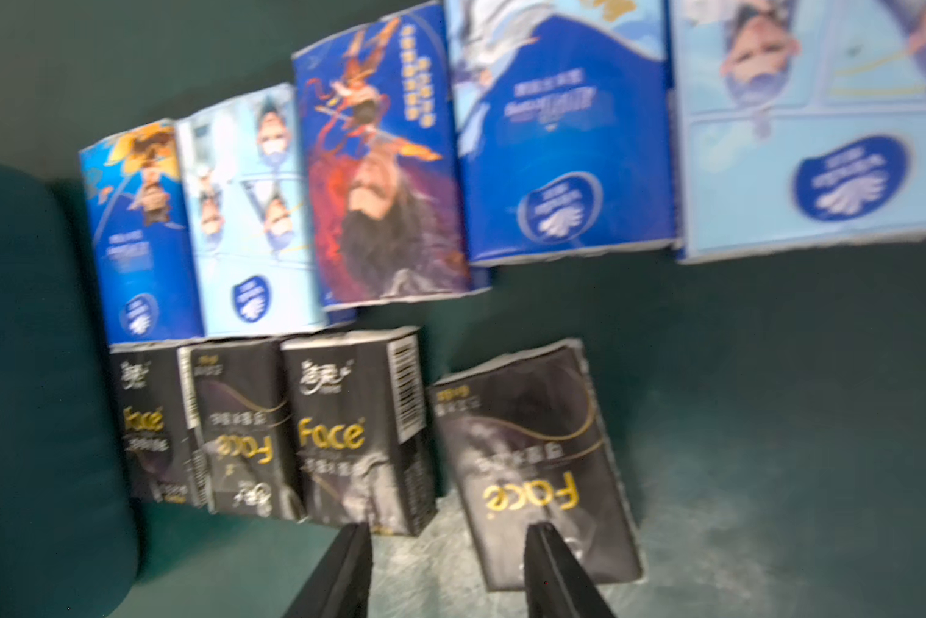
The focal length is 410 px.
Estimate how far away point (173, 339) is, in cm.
15.6
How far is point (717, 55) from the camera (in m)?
0.090
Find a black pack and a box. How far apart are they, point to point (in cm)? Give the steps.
Black pack: at (353, 374), depth ~ 13.5 cm
Box: at (520, 422), depth ~ 11.6 cm
Offset across the image ~ 5.2 cm
Depth offset = 13.5 - 11.6 = 1.9 cm
Total distance = sqrt(offset across the image**2 + depth offset**2) = sqrt(5.2**2 + 1.9**2) = 5.5 cm
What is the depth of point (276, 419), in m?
0.148
